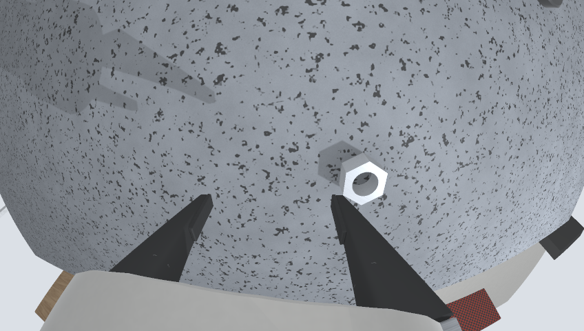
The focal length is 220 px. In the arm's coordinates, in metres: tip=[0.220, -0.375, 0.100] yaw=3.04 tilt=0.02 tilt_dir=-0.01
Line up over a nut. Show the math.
Nut: at (365, 188)
Going straight down, the gripper lands at: (279, 149)
Gap right in the picture ≈ 0.067 m
Gap up in the picture ≈ -0.029 m
Picture right, in the arm's axes = (cos(yaw), sin(yaw)) = (cos(3.04), sin(3.04)) = (-0.995, 0.101)
Picture up, in the arm's axes = (-sin(yaw), cos(yaw)) = (-0.101, -0.995)
Move = gap right × picture right + gap up × picture up = 0.067 × (-0.995, 0.101) + (-0.029) × (-0.101, -0.995) = (-0.064, 0.036) m
New position = tip + move = (0.220, -0.375) + (-0.064, 0.036) = (0.156, -0.339) m
Distance to move = √((-0.064)² + 0.036²) = 0.073 m
Lined up already (within 0.02 m)? 0.073 ≥ 0.02, so no
